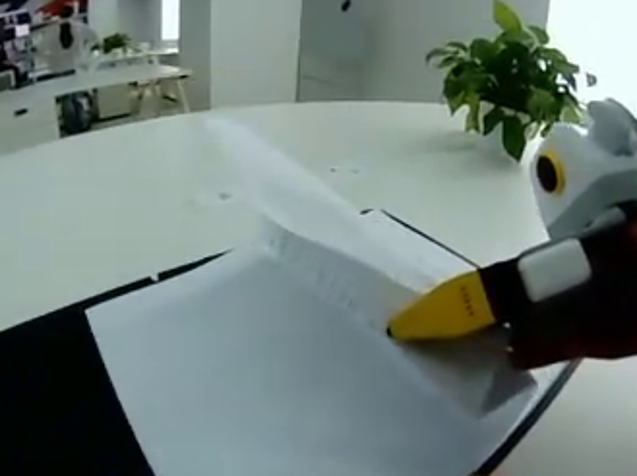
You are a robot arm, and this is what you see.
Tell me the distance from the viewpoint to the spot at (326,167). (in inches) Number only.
26.9

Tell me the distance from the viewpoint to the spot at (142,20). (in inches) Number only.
232.7

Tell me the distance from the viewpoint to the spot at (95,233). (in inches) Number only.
17.4

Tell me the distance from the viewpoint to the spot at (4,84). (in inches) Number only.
109.8

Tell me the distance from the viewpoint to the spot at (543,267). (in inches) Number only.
6.3

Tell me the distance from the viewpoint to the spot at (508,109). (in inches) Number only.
31.7

